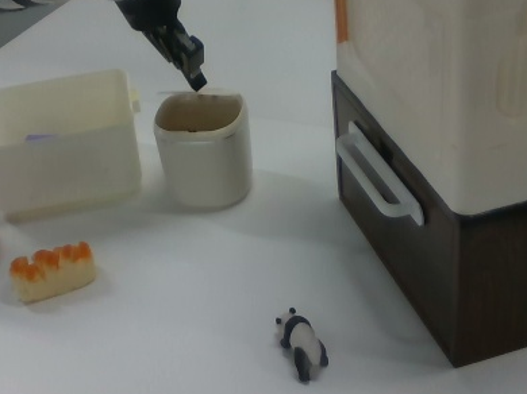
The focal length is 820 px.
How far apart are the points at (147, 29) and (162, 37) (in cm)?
3.1
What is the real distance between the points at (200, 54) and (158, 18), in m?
0.076
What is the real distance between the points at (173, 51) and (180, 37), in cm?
3.7
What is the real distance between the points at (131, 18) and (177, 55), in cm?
8.6
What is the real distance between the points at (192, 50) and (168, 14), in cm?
5.4
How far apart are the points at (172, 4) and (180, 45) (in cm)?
5.8
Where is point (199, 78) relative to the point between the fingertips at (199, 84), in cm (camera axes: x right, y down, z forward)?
0.0, -0.5, -2.1
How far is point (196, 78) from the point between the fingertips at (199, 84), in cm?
2.5
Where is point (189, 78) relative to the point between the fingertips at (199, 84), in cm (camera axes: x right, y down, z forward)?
-1.2, -0.5, -2.1
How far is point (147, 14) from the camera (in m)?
1.006
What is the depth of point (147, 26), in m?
1.018
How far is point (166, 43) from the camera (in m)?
1.051
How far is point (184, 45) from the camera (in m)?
1.031
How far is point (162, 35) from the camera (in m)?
1.047
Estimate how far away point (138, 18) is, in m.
1.011
